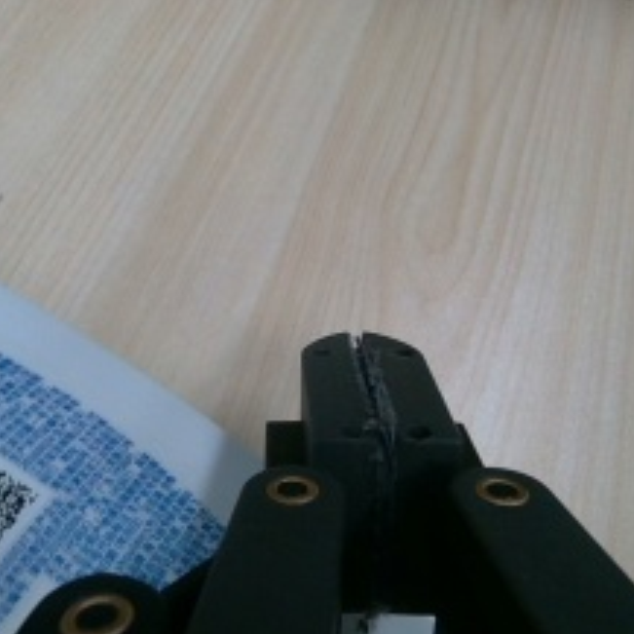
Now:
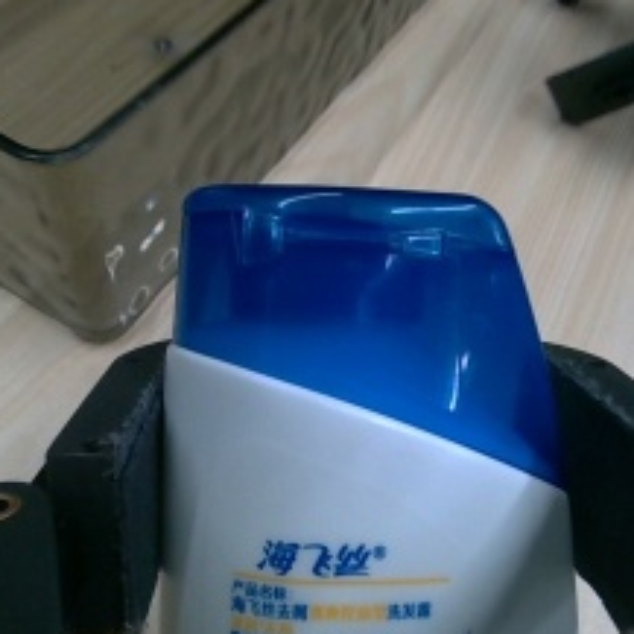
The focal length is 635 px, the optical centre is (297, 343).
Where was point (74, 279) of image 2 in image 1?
out of view
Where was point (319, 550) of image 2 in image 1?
out of view
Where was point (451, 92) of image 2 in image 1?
out of view
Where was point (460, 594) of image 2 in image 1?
moved
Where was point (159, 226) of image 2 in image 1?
out of view
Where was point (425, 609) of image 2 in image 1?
moved
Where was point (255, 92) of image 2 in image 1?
out of view
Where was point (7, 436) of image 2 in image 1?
out of view
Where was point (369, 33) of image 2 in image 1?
out of view
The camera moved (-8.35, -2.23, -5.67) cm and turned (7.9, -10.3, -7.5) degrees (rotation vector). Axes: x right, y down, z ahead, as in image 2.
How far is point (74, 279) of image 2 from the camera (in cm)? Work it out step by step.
Match in image 1: out of view, so can't triangulate
Depth ~ 16.7 cm
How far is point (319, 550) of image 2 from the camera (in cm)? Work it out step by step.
Match in image 1: out of view, so can't triangulate
Depth ~ 7.1 cm
